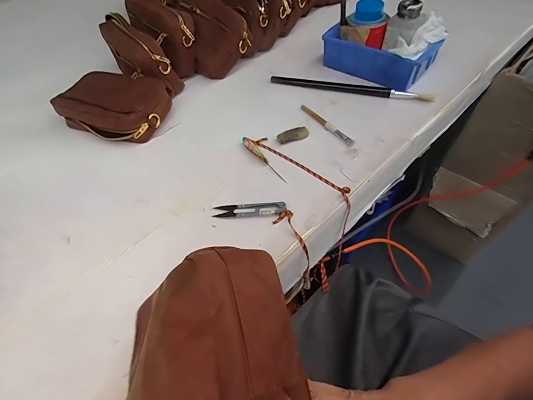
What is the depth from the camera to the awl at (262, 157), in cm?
46.7
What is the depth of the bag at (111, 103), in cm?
54.0
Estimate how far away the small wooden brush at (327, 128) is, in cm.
51.2
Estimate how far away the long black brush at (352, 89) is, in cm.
55.6
